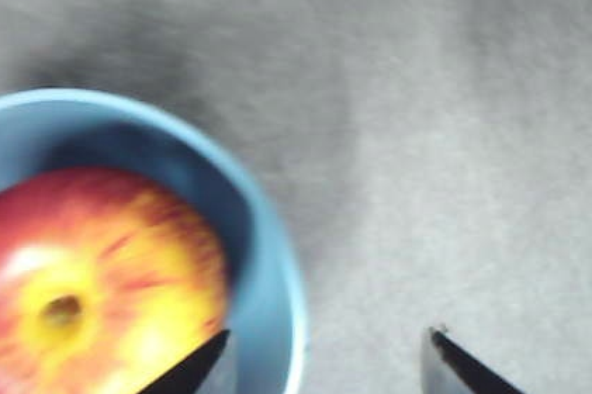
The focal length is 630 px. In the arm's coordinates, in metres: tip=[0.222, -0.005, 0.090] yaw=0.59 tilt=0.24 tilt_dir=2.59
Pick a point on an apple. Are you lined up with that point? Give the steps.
Apple: pixel (76, 296)
Spot straight below the gripper: (356, 259)
Error right in the image ≈ -0.070 m
Error up in the image ≈ 0.000 m
Image right, in the arm's axes = (cos(yaw), sin(yaw)) = (cos(0.59), sin(0.59)) = (0.831, 0.556)
Image up, in the arm's axes = (-sin(yaw), cos(yaw)) = (-0.556, 0.831)
Move = error right × image right + error up × image up = -0.070 × (0.831, 0.556) + 0.000 × (-0.556, 0.831) = (-0.058, -0.039) m
New position = tip + move = (0.222, -0.005) + (-0.058, -0.039) = (0.164, -0.044) m
Length of the move = √((-0.058)² + (-0.039)²) = 0.070 m
Lined up (within 0.02 m)? 0.070 ≥ 0.02, so no
